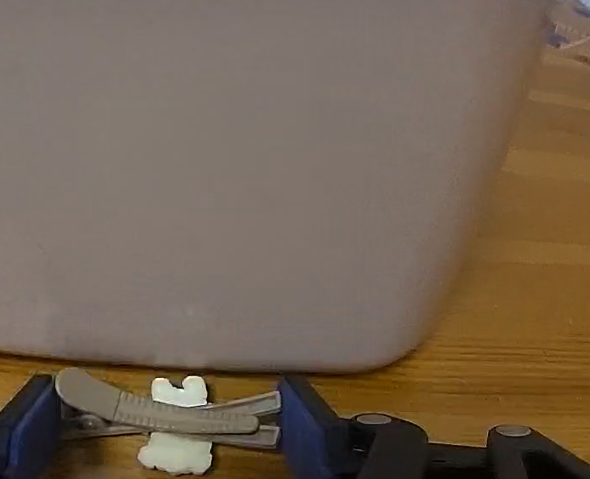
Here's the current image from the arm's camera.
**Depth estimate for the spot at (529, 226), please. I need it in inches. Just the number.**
10.0

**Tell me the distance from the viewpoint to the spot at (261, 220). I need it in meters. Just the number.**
0.129

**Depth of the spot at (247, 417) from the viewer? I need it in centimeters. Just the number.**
15.3

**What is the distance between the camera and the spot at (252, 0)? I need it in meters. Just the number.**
0.096

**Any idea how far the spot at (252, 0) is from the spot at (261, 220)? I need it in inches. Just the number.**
1.9

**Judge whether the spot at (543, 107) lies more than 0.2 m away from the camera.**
Yes

